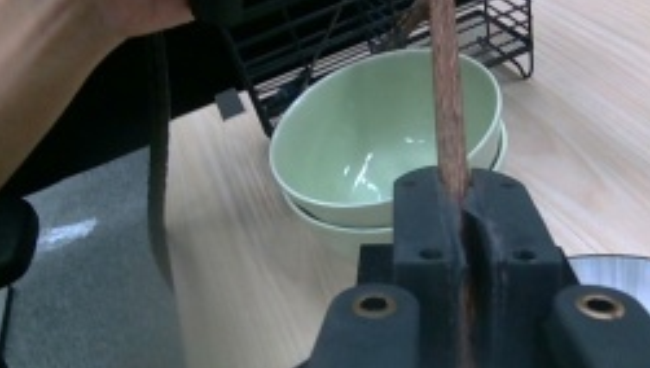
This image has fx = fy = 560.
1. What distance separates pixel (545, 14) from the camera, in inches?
19.0 inches
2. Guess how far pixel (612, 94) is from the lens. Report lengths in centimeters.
37.6 centimeters
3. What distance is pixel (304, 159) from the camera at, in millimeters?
321 millimeters
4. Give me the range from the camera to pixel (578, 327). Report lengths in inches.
2.5 inches
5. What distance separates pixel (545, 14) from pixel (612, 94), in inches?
5.5 inches
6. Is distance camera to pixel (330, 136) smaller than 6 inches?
no
